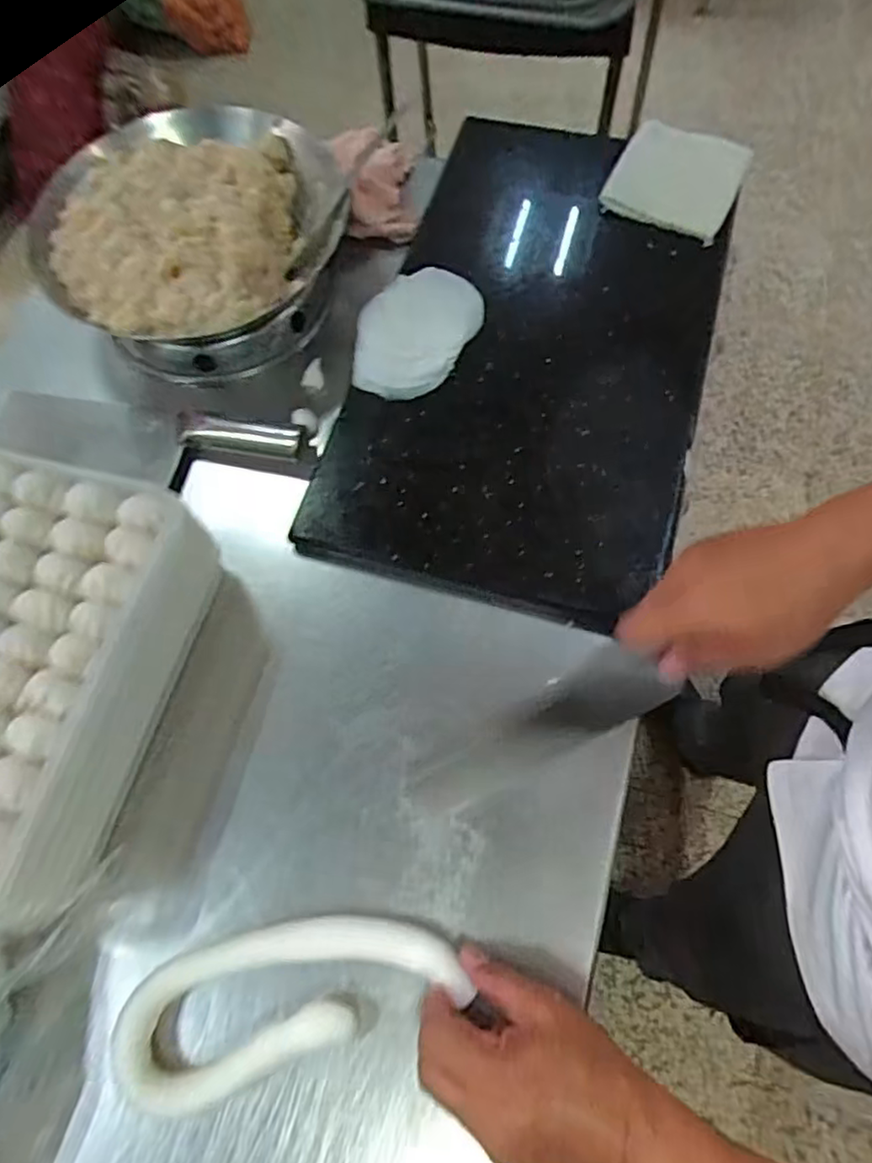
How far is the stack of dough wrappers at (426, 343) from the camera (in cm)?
63.1
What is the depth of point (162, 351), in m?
0.601
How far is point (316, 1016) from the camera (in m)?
0.413
